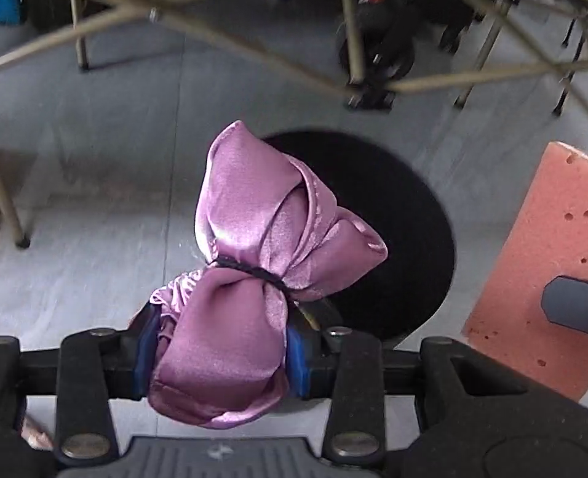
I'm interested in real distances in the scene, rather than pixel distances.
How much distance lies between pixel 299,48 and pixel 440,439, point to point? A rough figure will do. 103 cm.
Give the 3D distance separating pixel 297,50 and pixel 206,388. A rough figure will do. 98 cm.
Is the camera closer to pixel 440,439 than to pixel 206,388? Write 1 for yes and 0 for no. 1
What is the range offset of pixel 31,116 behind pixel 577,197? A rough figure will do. 57 cm.
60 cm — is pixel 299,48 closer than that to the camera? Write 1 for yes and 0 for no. 0
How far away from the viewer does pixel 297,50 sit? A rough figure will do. 98 cm.
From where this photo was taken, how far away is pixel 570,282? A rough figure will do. 16 cm.
